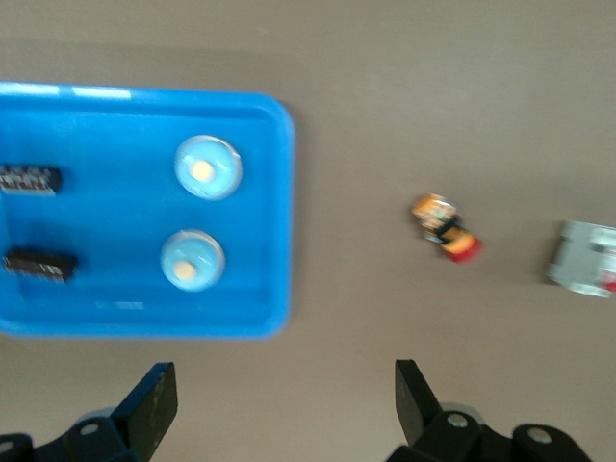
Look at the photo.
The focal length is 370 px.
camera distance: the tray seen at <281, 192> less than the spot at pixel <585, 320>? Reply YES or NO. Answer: YES.
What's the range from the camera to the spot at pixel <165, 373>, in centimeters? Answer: It's about 13.8cm away.
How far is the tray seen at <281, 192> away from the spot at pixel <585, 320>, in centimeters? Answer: ~42.6cm
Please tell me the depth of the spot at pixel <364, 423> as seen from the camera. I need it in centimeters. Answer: Maybe 50.4cm.
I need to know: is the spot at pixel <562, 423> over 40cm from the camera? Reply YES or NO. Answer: YES.
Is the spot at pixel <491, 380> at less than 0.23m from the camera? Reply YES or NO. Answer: NO.
